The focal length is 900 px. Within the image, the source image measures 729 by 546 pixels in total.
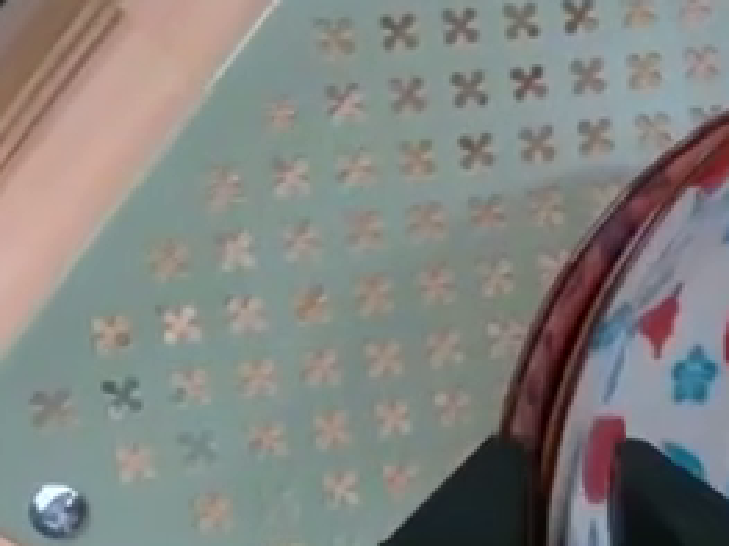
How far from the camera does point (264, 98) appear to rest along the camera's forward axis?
0.533 feet

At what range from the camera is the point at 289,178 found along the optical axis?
0.534 feet

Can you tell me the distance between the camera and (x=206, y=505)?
161mm

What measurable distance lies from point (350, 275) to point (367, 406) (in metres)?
0.024

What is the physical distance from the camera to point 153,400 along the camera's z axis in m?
0.160

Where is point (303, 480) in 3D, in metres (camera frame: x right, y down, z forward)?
(-0.010, 0.037, 0.162)

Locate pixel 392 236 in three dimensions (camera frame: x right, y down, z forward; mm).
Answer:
(6, -6, 163)

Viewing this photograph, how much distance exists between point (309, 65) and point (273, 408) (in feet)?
0.199

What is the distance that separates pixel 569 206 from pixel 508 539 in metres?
0.100

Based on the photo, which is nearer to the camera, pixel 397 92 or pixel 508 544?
pixel 508 544

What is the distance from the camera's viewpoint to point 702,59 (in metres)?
0.167

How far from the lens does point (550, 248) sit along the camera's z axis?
165 mm

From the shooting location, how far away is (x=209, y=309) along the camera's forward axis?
0.161 meters

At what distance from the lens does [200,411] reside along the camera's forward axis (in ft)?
0.528

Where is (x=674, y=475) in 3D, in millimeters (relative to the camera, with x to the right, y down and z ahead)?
(32, 21, 89)

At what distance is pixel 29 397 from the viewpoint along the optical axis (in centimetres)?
15.9

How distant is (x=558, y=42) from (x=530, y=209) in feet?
0.102

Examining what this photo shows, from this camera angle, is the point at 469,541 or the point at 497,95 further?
the point at 497,95

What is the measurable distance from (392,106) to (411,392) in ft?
0.168

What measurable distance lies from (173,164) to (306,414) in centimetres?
4.9

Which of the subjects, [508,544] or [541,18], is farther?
[541,18]
